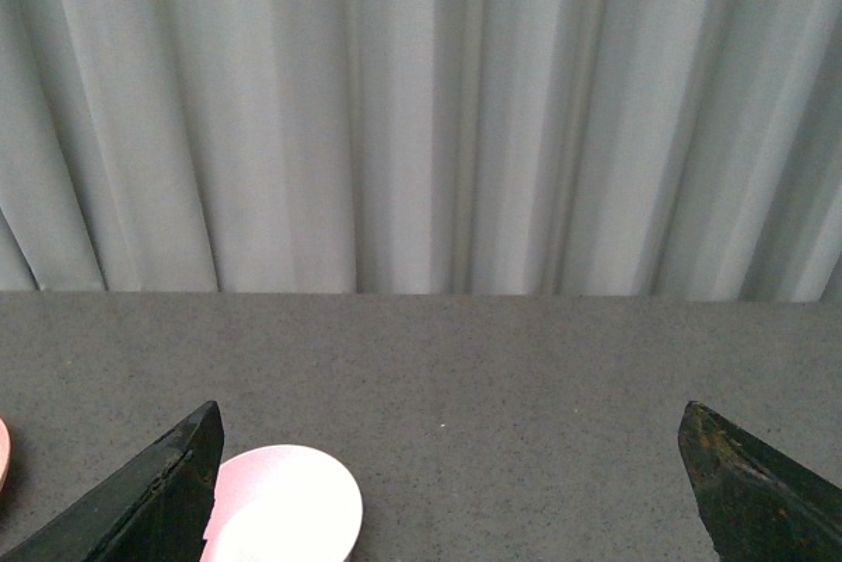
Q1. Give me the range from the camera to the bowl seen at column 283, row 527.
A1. 41.3 cm

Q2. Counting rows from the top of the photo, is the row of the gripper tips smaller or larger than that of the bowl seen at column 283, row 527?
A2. Smaller

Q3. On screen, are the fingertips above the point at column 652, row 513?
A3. Yes

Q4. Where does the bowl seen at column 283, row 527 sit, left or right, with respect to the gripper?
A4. Left

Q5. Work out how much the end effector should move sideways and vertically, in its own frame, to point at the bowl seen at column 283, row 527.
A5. 9.1 cm to the left / 29.0 cm down

